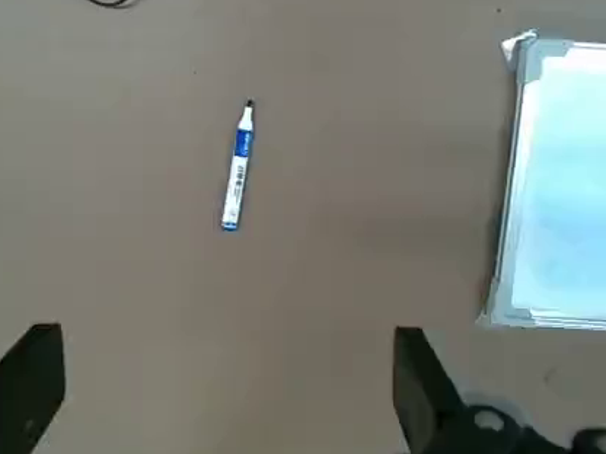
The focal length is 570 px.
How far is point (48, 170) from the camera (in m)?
0.598
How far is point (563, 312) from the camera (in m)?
0.588
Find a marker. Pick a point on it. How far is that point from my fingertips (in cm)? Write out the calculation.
Where the fingertips would meet: at (231, 335), depth ≈ 15.6 cm
Marker: at (238, 170), depth ≈ 57.9 cm
Forward = object depth - fingertip depth = 57.9 - 15.6 = 42.3 cm
Right of the fingertips ≈ -1.6 cm
Down from the fingertips ≈ -3.1 cm
Distance = sqrt(forward^2 + right^2 + down^2) = sqrt(42.3^2 + (-1.6)^2 + (-3.1)^2) = 42.4 cm
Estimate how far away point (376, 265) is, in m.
0.597
